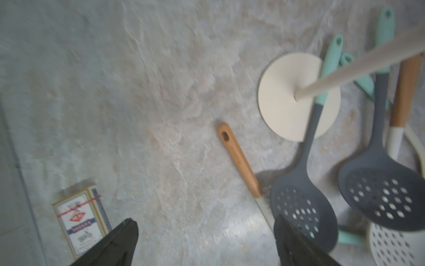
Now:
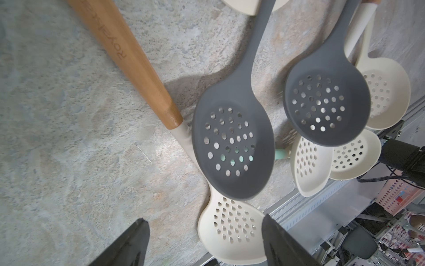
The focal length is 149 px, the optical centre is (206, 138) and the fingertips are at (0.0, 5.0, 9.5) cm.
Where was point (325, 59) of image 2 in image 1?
[372, 160]
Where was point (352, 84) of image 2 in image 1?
[411, 180]
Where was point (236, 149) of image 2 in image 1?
[302, 218]
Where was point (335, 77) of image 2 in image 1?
[390, 174]
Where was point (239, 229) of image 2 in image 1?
out of view
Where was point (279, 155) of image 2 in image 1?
[352, 238]
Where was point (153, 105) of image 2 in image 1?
[248, 184]
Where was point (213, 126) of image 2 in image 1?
[283, 200]
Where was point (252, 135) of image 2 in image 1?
[315, 212]
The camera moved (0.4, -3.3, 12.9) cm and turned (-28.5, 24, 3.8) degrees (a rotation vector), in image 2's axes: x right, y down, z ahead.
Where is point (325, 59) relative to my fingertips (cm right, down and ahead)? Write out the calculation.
In image 1: (372, 160)
Lens distortion: small
With the camera's turn undone = (372, 160) rotated by (28.5, -24, -3.8) degrees = (276, 80)
Parallax in x = 276 − 325 = -49 px
Pixels from centre = 276 − 206 = 70 px
Depth = (focal length × move right − pixels from centre × move ahead) / parallax = (149 × 0.4 − 70 × 12.9) / (-49) = (59.6 − 903) / (-49) = -843.4 / (-49) = 17.2 cm
Right of the camera ≈ 13.7 cm
Down from the camera ≈ -8.6 cm
From the fingertips = (right, down, depth) − fingertips = (13.7, -8.6, 17.2) − (0.0, 5.0, 9.5) = (13.7, -13.6, 7.7) cm
Between the fingers? no
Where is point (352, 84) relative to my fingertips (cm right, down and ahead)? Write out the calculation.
In image 1: (411, 180)
Lens distortion: small
With the camera's turn undone = (411, 180) rotated by (28.5, -24, -3.8) degrees = (293, 94)
Parallax in x = 293 − 352 = -59 px
Pixels from centre = 293 − 206 = 87 px
Depth = (focal length × move right − pixels from centre × move ahead) / parallax = (149 × 0.4 − 87 × 12.9) / (-59) = (59.6 − 1122.3) / (-59) = -1062.7 / (-59) = 18.0 cm
Right of the camera ≈ 17.7 cm
Down from the camera ≈ -6.2 cm
From the fingertips = (right, down, depth) − fingertips = (17.7, -6.2, 18.0) − (0.0, 5.0, 9.5) = (17.7, -11.2, 8.5) cm
Between the fingers? no
